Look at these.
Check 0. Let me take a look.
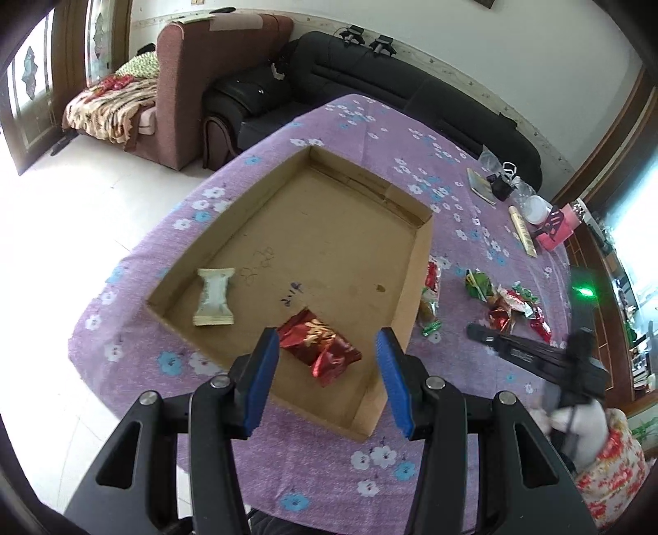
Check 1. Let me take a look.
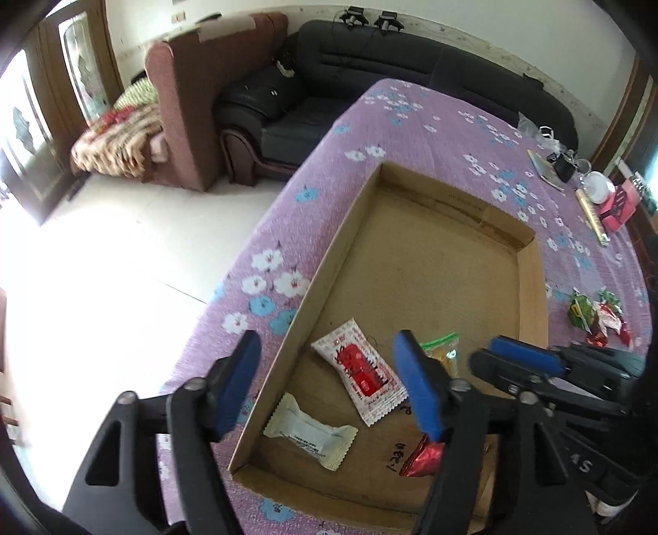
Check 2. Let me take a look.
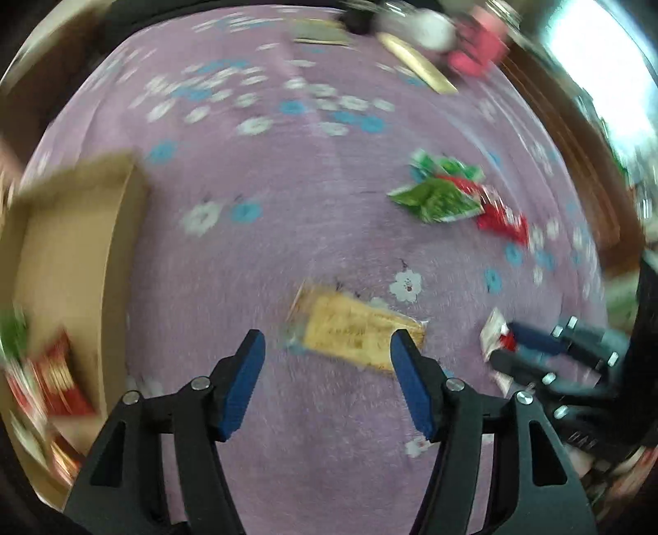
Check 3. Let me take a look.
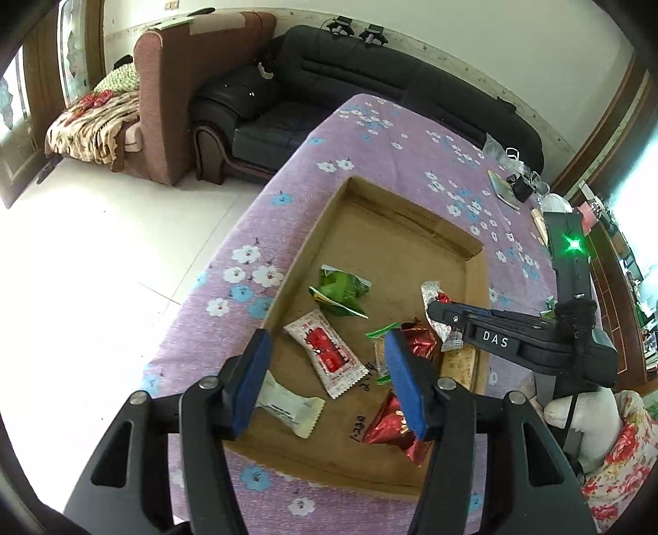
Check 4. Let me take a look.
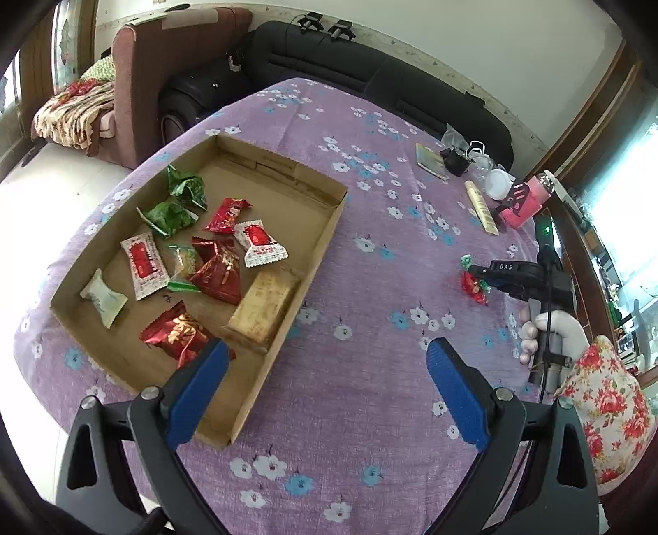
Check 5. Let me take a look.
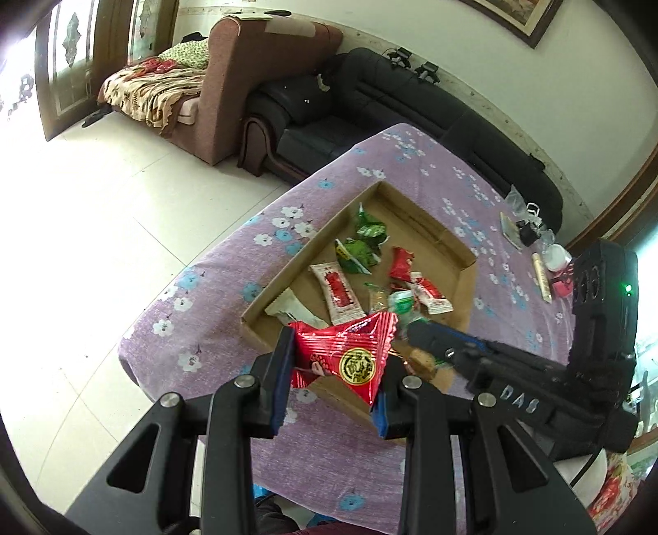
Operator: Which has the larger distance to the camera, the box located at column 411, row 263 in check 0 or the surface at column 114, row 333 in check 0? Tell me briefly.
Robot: The box located at column 411, row 263 in check 0.
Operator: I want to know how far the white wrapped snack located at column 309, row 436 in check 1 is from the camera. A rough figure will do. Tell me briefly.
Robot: Approximately 13 cm.
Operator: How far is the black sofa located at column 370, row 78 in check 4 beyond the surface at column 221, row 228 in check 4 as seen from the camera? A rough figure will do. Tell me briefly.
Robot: 86 cm behind.
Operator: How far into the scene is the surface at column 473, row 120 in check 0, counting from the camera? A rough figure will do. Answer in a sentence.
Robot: It's about 112 cm away.
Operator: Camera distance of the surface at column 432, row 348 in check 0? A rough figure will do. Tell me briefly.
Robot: About 26 cm from the camera.
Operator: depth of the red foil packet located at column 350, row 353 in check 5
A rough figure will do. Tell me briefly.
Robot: 9 cm from the camera.
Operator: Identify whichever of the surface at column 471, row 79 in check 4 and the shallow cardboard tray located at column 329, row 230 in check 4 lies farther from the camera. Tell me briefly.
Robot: The surface at column 471, row 79 in check 4, by depth.
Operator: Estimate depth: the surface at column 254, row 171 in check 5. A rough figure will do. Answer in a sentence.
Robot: The surface at column 254, row 171 in check 5 sits about 136 cm away.
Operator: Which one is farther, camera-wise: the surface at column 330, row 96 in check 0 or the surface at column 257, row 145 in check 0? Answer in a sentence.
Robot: The farther one is the surface at column 330, row 96 in check 0.
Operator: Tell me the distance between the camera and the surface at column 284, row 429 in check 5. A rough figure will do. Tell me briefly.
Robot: About 18 cm.
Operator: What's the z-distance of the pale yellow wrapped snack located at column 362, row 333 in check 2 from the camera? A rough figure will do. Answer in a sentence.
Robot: The camera is 15 cm from the pale yellow wrapped snack located at column 362, row 333 in check 2.
